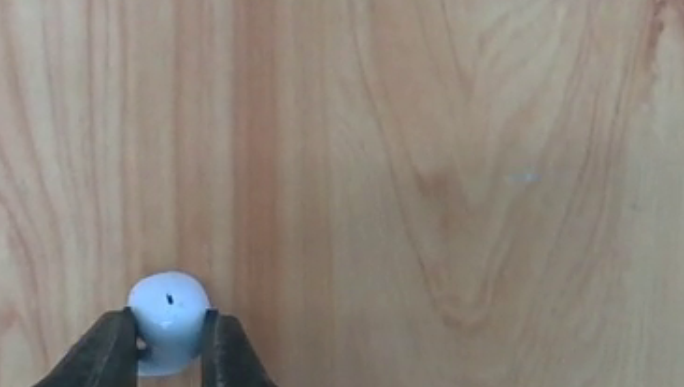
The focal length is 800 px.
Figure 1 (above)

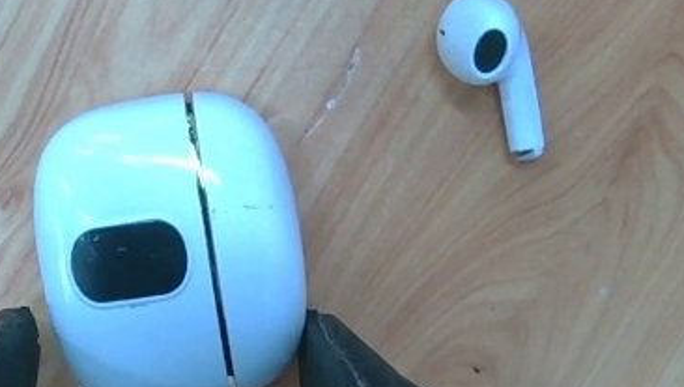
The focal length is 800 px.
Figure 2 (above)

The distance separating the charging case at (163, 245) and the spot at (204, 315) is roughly 13mm.
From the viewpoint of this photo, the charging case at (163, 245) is 127mm away.
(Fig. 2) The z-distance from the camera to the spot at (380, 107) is 157mm.
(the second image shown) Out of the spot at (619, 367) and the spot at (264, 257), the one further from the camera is the spot at (619, 367).
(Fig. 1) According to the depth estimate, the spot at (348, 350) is 163mm from the camera.
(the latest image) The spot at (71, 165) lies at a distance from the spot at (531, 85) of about 84mm.
